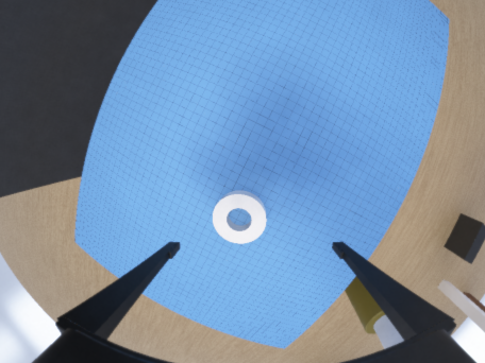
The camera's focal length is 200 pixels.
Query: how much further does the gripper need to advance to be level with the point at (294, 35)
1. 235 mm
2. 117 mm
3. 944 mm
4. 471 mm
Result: 2.
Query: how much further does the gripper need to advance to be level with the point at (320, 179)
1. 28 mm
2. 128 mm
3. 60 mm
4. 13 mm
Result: 2.
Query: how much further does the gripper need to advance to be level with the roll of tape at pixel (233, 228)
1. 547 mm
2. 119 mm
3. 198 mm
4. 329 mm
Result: 2.
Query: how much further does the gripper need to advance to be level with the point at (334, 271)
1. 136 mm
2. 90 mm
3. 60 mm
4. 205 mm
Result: 1.
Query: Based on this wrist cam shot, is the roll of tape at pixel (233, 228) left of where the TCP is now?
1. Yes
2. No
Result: 1.
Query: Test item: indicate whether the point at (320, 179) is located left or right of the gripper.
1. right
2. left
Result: 1.
